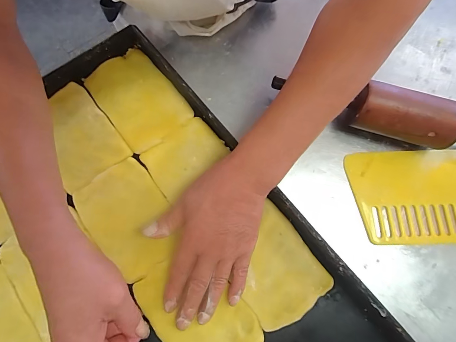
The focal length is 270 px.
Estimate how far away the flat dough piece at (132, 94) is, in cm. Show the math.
Edges: (106, 60), (164, 138)
True size ≈ 14.0 cm
Apparent size = √((164 - 106)² + (138 - 60)²) = 97 px
Distance = focal length × true size / apparent size = 270 × 14.0 / 97 = 39.0 cm
